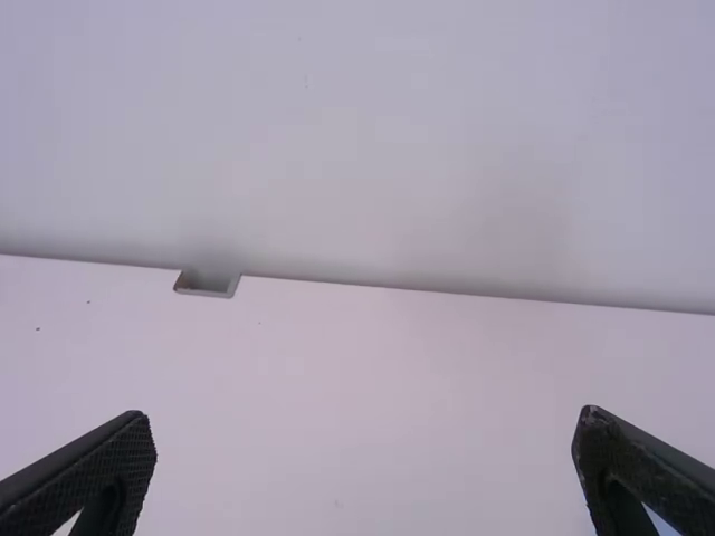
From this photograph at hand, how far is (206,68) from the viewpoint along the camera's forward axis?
0.326m

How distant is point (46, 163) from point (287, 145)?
0.242 metres

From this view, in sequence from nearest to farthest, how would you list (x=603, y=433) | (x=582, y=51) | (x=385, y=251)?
(x=603, y=433), (x=582, y=51), (x=385, y=251)

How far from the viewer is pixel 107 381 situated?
381 millimetres

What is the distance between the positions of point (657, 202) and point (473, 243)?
0.155 m

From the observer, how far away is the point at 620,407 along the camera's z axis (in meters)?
0.367

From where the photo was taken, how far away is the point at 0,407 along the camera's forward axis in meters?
0.364

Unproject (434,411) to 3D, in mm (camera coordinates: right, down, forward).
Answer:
(62, 115, 364)

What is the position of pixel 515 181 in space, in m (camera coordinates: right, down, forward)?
(0.131, -0.077, 0.365)

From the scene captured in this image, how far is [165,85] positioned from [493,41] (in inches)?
9.67

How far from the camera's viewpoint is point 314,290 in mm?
455

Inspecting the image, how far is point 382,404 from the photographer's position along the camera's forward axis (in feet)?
1.208

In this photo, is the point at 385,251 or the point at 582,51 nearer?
the point at 582,51

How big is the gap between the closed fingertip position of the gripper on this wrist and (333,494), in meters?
0.259

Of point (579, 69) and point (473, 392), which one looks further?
point (473, 392)

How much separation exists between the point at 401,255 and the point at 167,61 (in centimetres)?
26.2

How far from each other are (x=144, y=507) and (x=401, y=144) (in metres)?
0.334

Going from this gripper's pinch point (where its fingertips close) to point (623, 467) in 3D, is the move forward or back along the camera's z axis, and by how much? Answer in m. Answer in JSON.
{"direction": "back", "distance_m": 0.018}

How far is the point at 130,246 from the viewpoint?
0.483m

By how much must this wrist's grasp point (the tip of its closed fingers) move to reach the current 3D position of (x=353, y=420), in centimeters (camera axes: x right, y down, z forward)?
(-0.5, 8.6, 26.4)

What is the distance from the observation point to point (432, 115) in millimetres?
332

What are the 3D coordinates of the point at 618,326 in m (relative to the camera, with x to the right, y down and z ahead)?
(0.253, 0.052, 0.424)

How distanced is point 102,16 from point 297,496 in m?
0.372

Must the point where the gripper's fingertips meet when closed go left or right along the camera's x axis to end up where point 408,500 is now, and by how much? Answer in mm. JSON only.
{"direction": "right", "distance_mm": 35}

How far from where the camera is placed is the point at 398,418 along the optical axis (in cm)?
36.0

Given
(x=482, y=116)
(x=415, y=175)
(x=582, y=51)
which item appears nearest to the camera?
(x=582, y=51)
